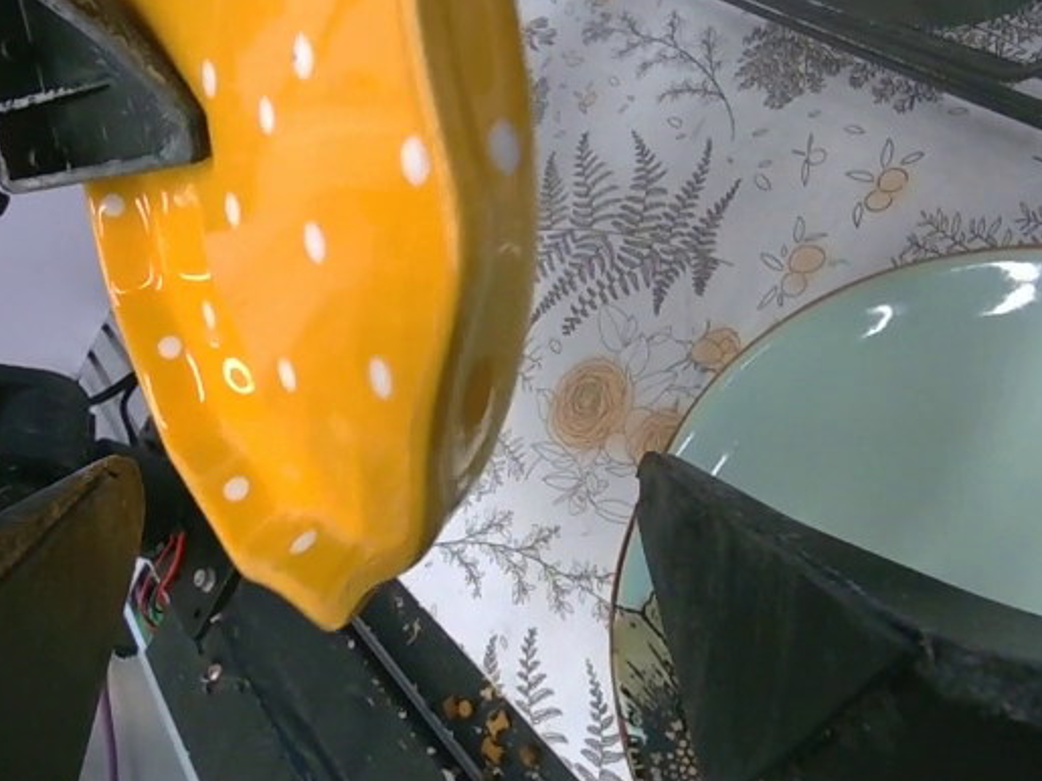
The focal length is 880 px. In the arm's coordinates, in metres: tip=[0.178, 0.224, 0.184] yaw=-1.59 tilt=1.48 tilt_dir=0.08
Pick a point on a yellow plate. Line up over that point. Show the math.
Yellow plate: at (322, 257)
Spot straight below the gripper: (407, 478)
Offset right in the image ≈ -0.001 m
Offset up in the image ≈ 0.038 m
Image right, in the arm's axes = (cos(yaw), sin(yaw)) = (cos(-1.59), sin(-1.59)) = (-0.019, -1.000)
Image up, in the arm's axes = (-sin(yaw), cos(yaw)) = (1.000, -0.019)
Move = offset right * image right + offset up * image up = -0.001 * (-0.019, -1.000) + 0.038 * (1.000, -0.019) = (0.038, 0.000) m
Target = tip + move = (0.178, 0.224) + (0.038, 0.000) = (0.216, 0.224) m
Distance to move = sqrt(0.038^2 + 0.000^2) = 0.038 m
Lined up before moving (within 0.02 m)? 0.038 >= 0.02, so no
